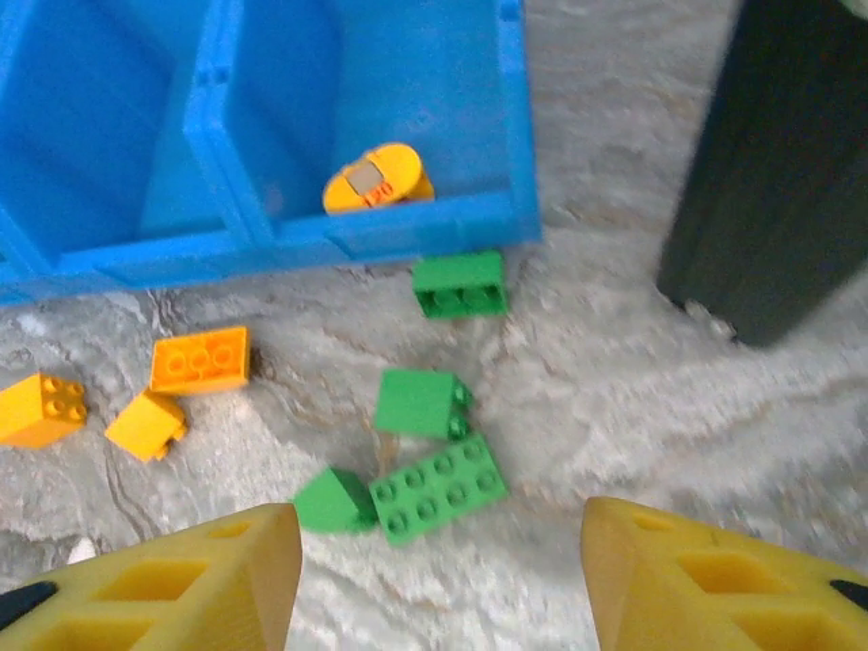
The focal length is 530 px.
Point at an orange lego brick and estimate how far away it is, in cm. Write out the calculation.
Position in the image: (204, 362)
Endpoints: (196, 334), (203, 392)
Span in pixels = sqrt((203 - 196)^2 + (392 - 334)^2) = 58 px
Real span: about 3.6 cm
Depth = focal length * real span / span in pixels = 530 * 3.6 / 58 = 32.9 cm
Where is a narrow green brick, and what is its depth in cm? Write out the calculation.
Position in the image: (421, 498)
Endpoints: (378, 517), (495, 463)
Span in pixels = sqrt((495 - 378)^2 + (517 - 463)^2) = 129 px
Real span: about 6.4 cm
Depth = focal length * real span / span in pixels = 530 * 6.4 / 129 = 26.3 cm
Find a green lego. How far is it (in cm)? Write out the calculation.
Position in the image: (459, 285)
Endpoints: (414, 292), (505, 282)
Span in pixels = sqrt((505 - 414)^2 + (292 - 282)^2) = 92 px
Real span: about 5.0 cm
Depth = focal length * real span / span in pixels = 530 * 5.0 / 92 = 28.8 cm
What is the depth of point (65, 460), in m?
0.341
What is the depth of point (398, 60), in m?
0.382
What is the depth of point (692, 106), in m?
0.317
